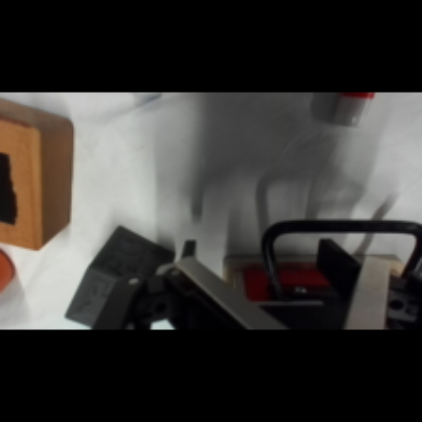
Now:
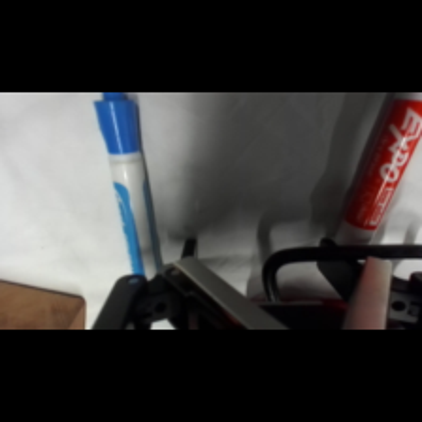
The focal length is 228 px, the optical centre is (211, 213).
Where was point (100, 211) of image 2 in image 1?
out of view
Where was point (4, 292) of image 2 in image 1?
out of view
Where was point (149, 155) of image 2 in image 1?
out of view
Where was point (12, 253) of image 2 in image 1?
out of view
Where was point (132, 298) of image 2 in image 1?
on the gripper
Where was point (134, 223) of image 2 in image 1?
out of view
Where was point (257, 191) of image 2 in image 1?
out of view
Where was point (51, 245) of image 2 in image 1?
out of view
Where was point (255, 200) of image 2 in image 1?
out of view
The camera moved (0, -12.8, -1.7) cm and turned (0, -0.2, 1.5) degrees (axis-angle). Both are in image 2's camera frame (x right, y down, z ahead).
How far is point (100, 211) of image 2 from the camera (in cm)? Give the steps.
Match in image 1: out of view, so can't triangulate
Depth by eye ≈ 14.4 cm
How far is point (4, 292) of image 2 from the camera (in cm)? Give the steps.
Match in image 1: out of view, so can't triangulate
Depth by eye ≈ 16.3 cm
